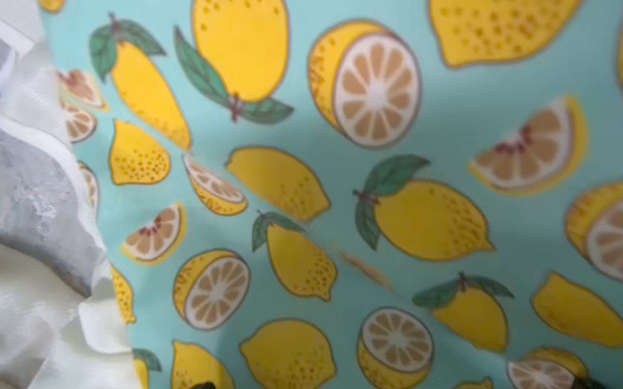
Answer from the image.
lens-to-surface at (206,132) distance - 9.2 cm
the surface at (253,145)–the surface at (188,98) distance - 1.7 cm
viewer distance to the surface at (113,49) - 9.2 cm
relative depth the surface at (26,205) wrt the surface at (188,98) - 11.7 cm
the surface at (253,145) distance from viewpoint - 8.7 cm
